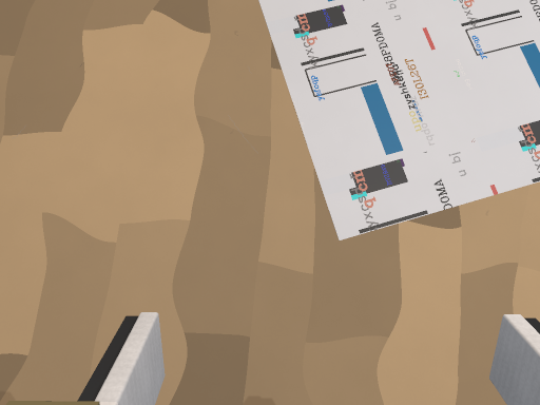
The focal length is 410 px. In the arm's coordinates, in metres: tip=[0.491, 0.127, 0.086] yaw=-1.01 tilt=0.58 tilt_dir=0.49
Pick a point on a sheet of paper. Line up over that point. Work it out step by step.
Sheet of paper: at (411, 101)
Where the gripper would land: (296, 326)
Gap right in the image ≈ 0.074 m
Gap up in the image ≈ 0.135 m
Image right, in the arm's axes = (cos(yaw), sin(yaw)) = (cos(-1.01), sin(-1.01)) = (0.532, -0.847)
Image up, in the arm's axes = (-sin(yaw), cos(yaw)) = (0.847, 0.532)
Move = gap right × image right + gap up × image up = 0.074 × (0.532, -0.847) + 0.135 × (0.847, 0.532) = (0.154, 0.009) m
New position = tip + move = (0.491, 0.127) + (0.154, 0.009) = (0.645, 0.136) m
Distance to move = √(0.154² + 0.009²) = 0.154 m
Lined up already (within 0.02 m)? 0.154 ≥ 0.02, so no
